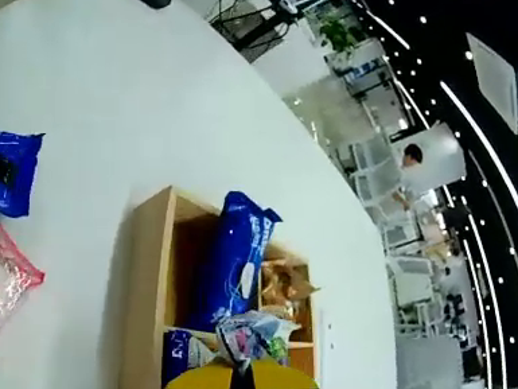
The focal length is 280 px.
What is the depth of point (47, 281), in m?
0.15
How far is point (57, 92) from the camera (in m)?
0.18
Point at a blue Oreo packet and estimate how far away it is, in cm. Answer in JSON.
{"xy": [228, 277], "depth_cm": 20.6}
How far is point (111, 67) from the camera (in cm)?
23.5
